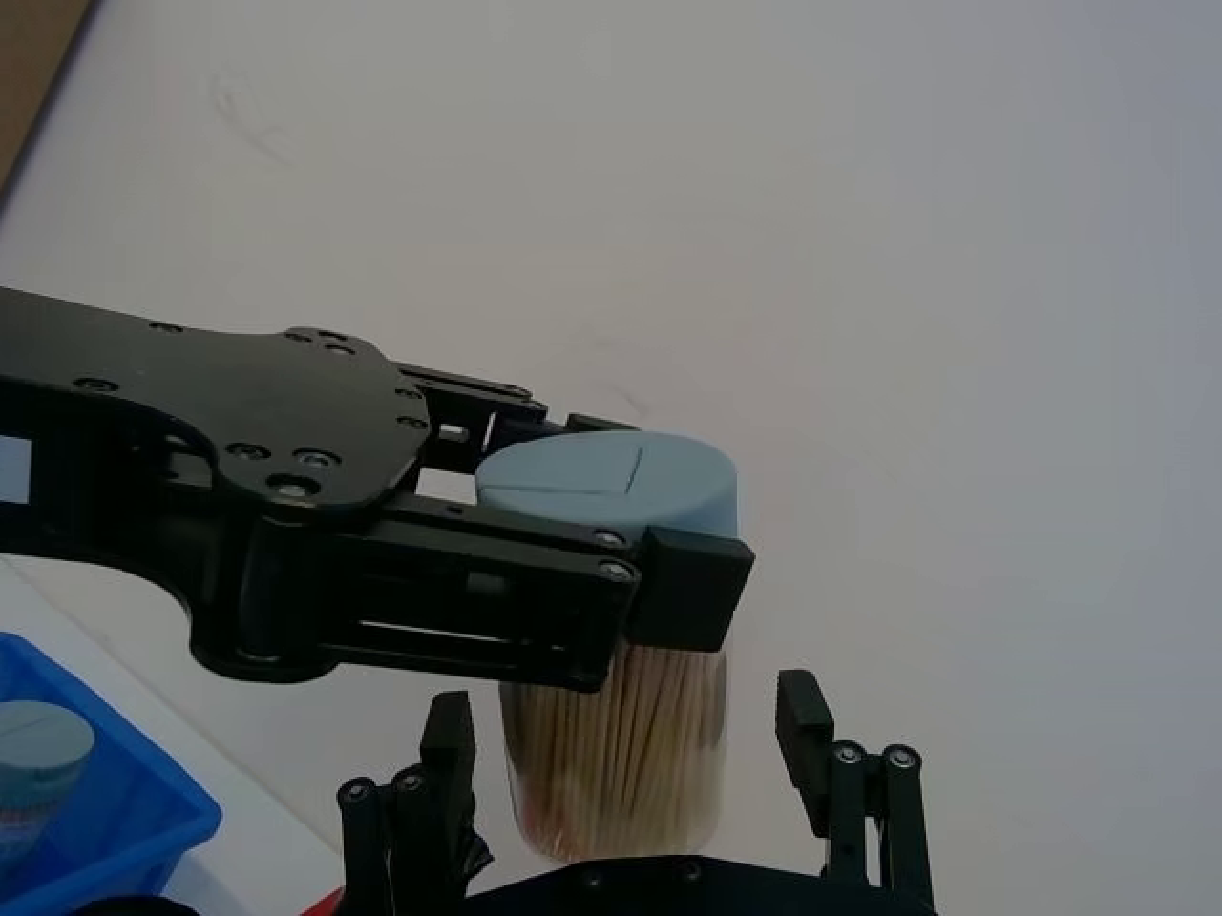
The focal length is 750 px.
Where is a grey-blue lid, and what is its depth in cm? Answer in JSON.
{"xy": [625, 481], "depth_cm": 13.9}
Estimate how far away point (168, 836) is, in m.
0.341
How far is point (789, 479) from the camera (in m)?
0.422
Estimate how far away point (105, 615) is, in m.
0.562
